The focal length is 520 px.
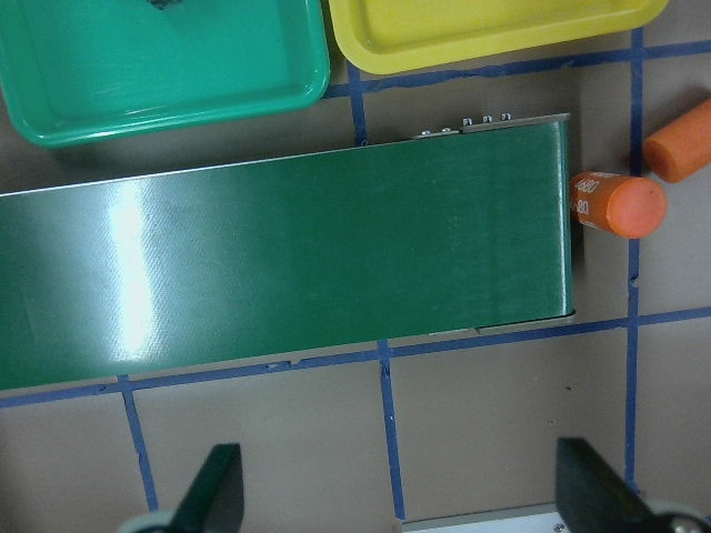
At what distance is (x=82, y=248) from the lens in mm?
381

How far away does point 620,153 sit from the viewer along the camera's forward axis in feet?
1.48

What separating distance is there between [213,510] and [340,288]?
0.917 feet

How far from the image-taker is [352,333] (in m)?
0.40

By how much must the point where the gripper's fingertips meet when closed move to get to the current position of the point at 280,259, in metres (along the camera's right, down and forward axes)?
(-0.070, -0.063, 0.228)

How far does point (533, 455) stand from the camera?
519 millimetres

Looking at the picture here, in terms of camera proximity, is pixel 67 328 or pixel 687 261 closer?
pixel 67 328

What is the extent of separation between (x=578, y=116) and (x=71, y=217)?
41.2 cm

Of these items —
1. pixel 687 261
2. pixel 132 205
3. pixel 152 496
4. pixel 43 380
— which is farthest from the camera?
pixel 152 496

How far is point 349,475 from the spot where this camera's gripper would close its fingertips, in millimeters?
387

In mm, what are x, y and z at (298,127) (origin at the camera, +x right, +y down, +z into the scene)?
(-50, -117, 433)

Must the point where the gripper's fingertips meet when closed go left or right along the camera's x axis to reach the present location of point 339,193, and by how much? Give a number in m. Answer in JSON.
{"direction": "left", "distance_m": 0.025}

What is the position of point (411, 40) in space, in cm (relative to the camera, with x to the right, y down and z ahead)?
(4.3, -18.3, 41.8)

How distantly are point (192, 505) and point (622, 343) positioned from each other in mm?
477

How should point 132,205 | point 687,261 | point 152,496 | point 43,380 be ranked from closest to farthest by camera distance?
1. point 132,205
2. point 43,380
3. point 687,261
4. point 152,496

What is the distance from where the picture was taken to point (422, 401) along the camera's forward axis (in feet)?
1.64

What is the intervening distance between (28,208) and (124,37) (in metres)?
0.15

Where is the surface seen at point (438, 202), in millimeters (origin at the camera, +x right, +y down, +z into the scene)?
(59, -47, 382)

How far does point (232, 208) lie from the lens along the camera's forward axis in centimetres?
37.8

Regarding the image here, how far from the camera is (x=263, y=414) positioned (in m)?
0.49

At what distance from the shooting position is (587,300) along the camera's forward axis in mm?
481

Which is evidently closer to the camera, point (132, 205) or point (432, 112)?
point (132, 205)

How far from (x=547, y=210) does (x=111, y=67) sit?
0.36 metres

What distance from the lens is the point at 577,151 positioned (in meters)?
0.45

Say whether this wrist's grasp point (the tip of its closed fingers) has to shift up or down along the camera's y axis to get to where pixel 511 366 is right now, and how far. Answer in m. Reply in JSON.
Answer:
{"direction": "down", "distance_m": 0.038}

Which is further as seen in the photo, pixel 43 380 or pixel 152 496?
pixel 152 496

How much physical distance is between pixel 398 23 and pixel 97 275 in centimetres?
30.5
